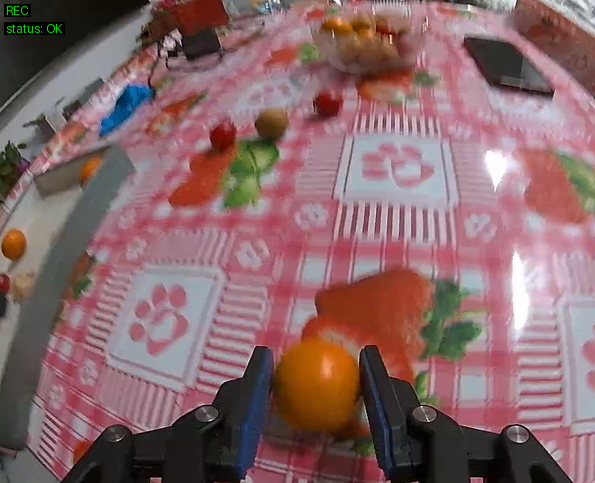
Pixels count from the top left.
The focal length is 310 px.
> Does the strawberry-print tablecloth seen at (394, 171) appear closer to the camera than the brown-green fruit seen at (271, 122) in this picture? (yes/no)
yes
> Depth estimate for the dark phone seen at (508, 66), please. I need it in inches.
~9.5 inches
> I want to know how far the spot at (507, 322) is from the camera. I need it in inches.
~4.6 inches
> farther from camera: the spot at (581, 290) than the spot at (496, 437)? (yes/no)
yes
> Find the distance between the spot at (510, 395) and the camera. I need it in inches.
~3.8 inches
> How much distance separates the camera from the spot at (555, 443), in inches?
~3.0 inches
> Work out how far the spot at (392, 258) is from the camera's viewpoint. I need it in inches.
~5.9 inches
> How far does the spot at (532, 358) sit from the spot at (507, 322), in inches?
~0.9 inches
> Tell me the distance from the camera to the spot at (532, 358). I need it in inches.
~4.0 inches
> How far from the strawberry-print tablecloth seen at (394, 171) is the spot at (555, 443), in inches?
~6.9 inches
